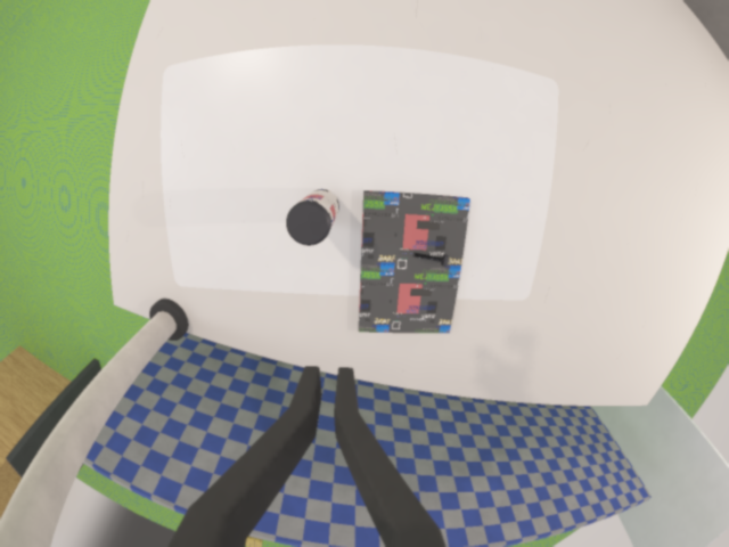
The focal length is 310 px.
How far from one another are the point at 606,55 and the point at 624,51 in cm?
6.5

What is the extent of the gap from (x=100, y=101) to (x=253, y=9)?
45.52 inches

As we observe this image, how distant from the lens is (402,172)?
445mm

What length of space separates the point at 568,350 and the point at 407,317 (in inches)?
15.98

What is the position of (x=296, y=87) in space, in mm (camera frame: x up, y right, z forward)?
(278, -101, 394)

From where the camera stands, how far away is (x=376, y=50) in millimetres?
374

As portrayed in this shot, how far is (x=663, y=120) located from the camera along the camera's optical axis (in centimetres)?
37.7

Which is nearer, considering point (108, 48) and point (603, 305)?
point (603, 305)

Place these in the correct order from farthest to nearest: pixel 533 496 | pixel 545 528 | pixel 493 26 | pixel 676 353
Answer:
pixel 676 353 → pixel 533 496 → pixel 545 528 → pixel 493 26

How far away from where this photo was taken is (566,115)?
40.0 cm

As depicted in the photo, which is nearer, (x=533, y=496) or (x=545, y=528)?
(x=545, y=528)

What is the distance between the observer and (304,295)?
52.0cm

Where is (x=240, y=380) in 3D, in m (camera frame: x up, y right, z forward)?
(-0.280, -0.325, 0.733)

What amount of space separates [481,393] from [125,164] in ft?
2.826

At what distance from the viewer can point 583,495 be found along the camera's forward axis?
21.91 inches

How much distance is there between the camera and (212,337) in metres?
0.555

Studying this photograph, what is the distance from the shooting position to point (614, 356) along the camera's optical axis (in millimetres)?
594
